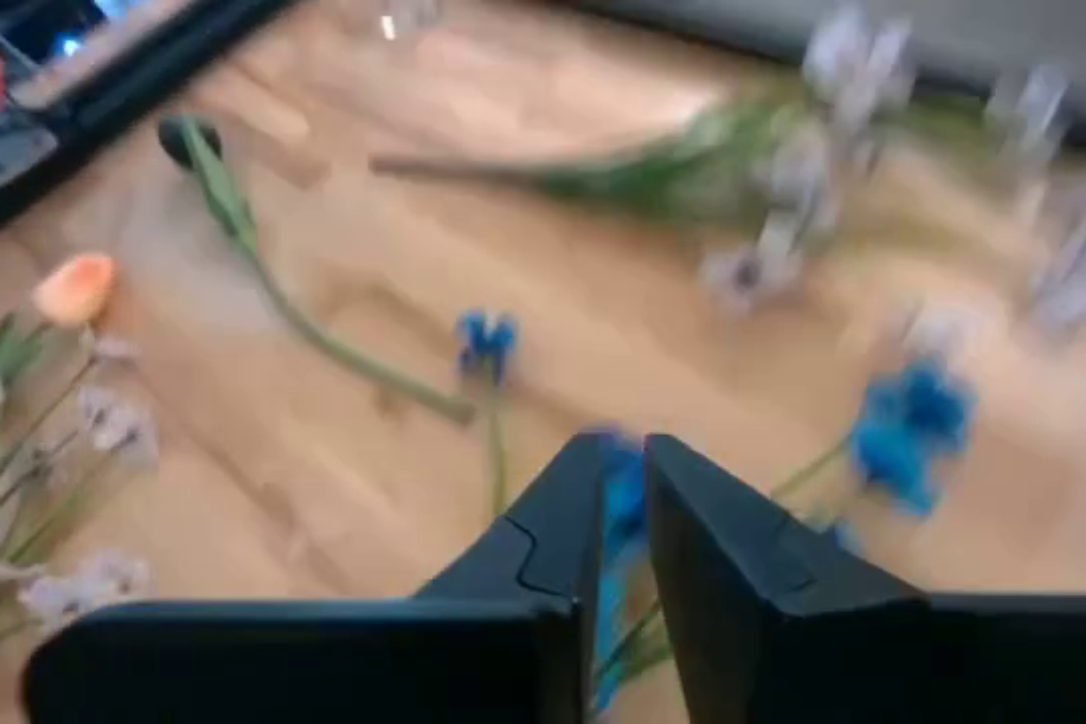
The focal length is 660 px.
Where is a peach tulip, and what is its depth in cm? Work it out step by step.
Pixel: (69, 294)
Opposite edges: (45, 319), (114, 260)
Size in pixels = sqrt((114 - 45)**2 + (319 - 260)**2) = 91 px
Physical size ~ 4.9 cm
Depth = focal length * physical size / size in pixels = 660 * 4.9 / 91 = 35.5 cm
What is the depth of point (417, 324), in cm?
33.2
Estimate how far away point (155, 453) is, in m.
0.325
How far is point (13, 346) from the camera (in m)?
0.384
